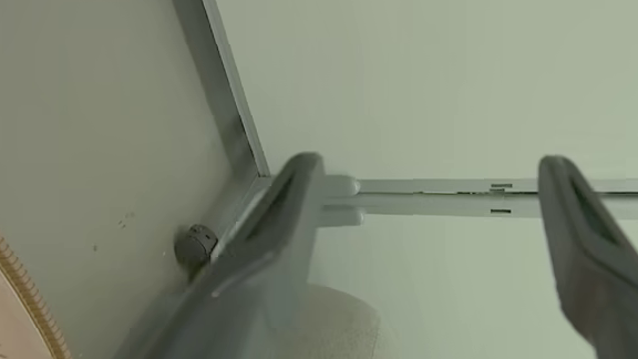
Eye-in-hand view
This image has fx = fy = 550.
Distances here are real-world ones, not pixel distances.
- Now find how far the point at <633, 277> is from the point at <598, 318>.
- 0.8 cm
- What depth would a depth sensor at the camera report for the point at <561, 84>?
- 73.0 cm
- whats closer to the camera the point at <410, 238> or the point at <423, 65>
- The point at <423, 65>
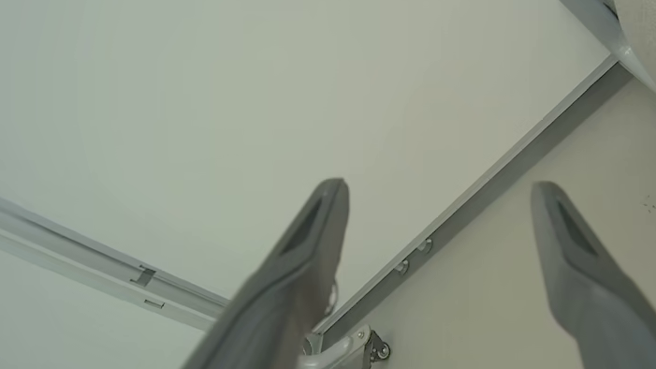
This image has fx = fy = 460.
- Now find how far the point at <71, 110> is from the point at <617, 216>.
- 91.5 cm
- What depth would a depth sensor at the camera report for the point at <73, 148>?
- 91.9 cm
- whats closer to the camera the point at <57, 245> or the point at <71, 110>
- The point at <71, 110>
